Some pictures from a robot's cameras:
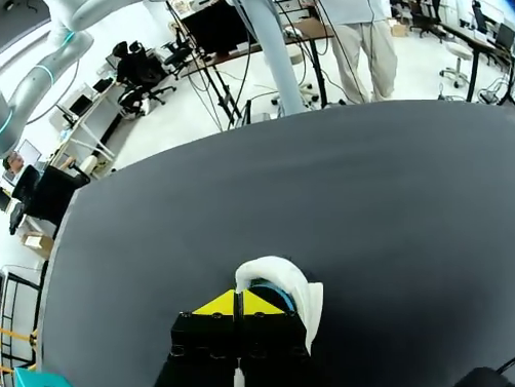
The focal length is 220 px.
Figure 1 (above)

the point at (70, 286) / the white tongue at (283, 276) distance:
24.1 inches
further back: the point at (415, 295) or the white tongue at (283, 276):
the point at (415, 295)
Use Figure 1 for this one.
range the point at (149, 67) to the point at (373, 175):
151.9 inches
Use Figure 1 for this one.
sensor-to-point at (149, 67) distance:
112.9 inches
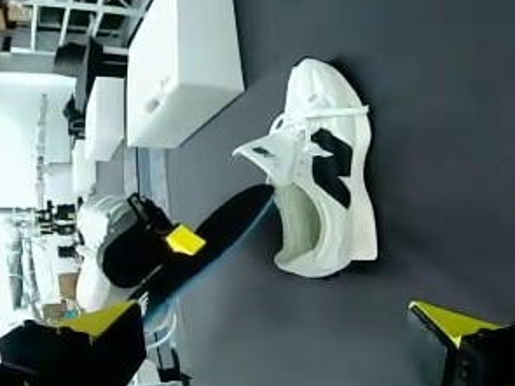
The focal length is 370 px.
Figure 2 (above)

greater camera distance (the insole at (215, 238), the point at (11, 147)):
the point at (11, 147)
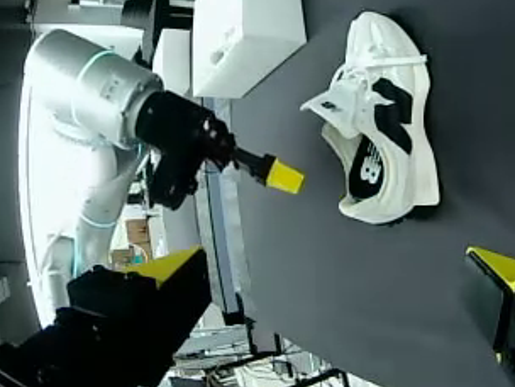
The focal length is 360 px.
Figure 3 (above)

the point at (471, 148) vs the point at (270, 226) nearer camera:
the point at (471, 148)
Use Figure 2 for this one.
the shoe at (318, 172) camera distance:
16.5 inches
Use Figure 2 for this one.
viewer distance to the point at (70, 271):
159.2 inches
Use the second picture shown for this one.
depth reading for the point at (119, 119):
65.3 inches
